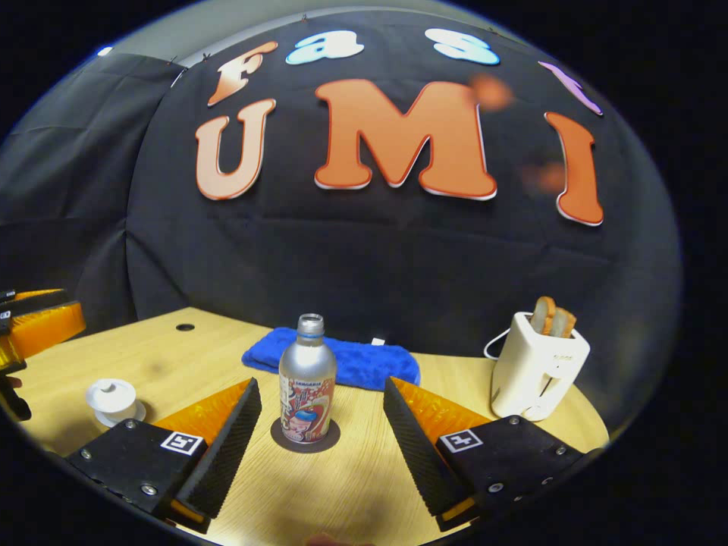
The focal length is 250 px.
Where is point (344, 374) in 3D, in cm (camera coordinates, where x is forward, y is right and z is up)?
(33.2, -2.4, -17.0)

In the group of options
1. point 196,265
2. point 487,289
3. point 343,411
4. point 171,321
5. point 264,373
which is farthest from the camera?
point 196,265

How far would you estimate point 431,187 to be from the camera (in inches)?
14.26

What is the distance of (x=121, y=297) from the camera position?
0.449 meters

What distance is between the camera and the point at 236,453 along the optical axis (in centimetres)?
6.9

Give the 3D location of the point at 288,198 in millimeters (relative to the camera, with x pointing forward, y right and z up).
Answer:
(428, -139, 164)

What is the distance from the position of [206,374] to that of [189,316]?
0.290 metres

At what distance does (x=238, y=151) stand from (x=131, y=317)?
0.645 meters

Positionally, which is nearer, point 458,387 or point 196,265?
point 458,387

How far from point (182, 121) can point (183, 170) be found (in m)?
0.231

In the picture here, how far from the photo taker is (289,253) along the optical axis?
1.499 ft

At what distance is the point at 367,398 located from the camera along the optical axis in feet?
0.987

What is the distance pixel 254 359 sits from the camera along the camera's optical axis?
339 millimetres

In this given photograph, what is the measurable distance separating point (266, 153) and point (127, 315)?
0.679 meters

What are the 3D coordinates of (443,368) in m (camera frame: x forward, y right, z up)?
(0.392, 0.150, -0.190)

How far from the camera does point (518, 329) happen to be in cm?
28.6

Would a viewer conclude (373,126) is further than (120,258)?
No

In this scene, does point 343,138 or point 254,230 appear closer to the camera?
point 343,138

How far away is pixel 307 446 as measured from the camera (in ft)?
0.624

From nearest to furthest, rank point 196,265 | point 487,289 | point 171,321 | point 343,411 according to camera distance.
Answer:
point 343,411 → point 487,289 → point 171,321 → point 196,265

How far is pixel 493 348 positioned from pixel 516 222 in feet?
0.877

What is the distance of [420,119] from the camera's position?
0.336m

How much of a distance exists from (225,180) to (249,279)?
0.887ft
